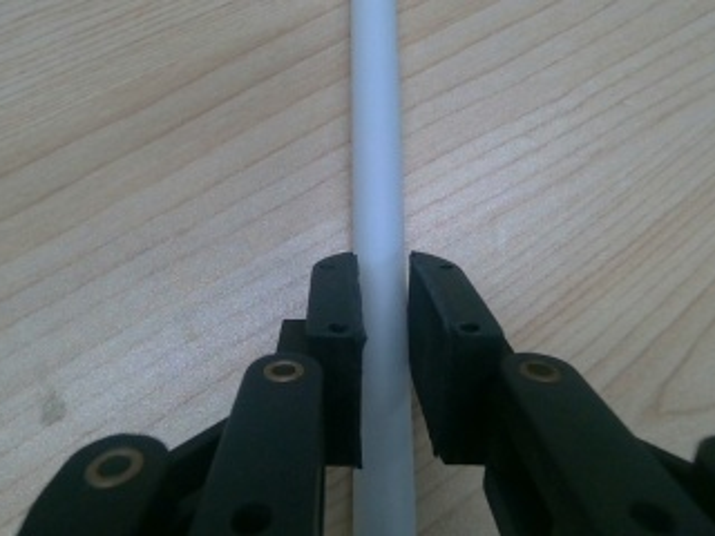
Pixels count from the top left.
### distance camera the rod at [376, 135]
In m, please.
about 0.112 m

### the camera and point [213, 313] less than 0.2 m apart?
yes

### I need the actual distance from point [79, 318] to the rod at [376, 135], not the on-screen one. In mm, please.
about 83 mm

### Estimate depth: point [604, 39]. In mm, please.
about 143 mm

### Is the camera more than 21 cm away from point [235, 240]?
no

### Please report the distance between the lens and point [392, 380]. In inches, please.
about 3.7 in

